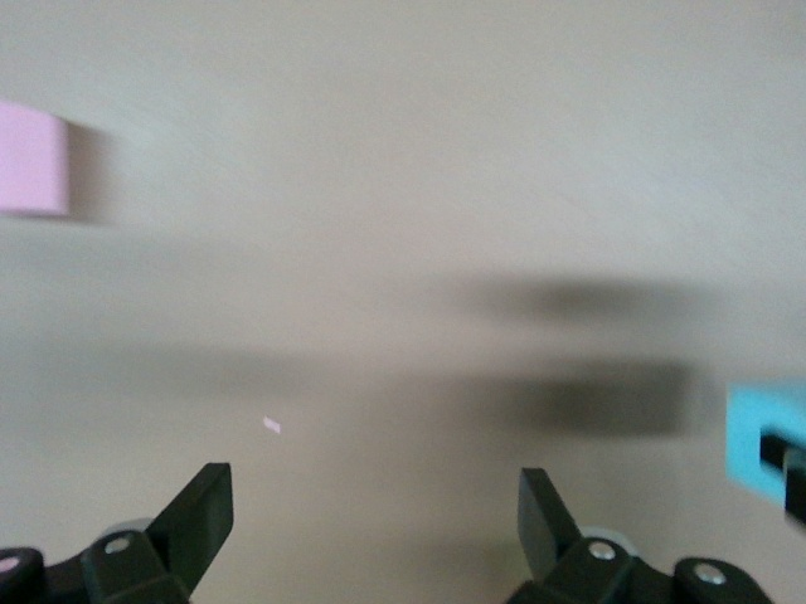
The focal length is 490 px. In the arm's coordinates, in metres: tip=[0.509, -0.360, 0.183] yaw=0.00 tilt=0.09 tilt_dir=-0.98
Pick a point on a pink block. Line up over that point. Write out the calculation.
Pink block: at (32, 135)
Going straight down, the gripper lands at: (379, 351)
Gap right in the image ≈ -0.200 m
Gap up in the image ≈ 0.147 m
Image right, in the arm's axes = (cos(yaw), sin(yaw)) = (cos(0.00), sin(0.00)) = (1.000, 0.000)
Image up, in the arm's axes = (-sin(yaw), cos(yaw)) = (0.000, 1.000)
Move = gap right × image right + gap up × image up = -0.200 × (1.000, 0.000) + 0.147 × (0.000, 1.000) = (-0.200, 0.147) m
New position = tip + move = (0.509, -0.360) + (-0.200, 0.147) = (0.309, -0.213) m
Distance to move = √((-0.200)² + 0.147²) = 0.248 m
Already lined up (within 0.02 m)? 0.248 ≥ 0.02, so no
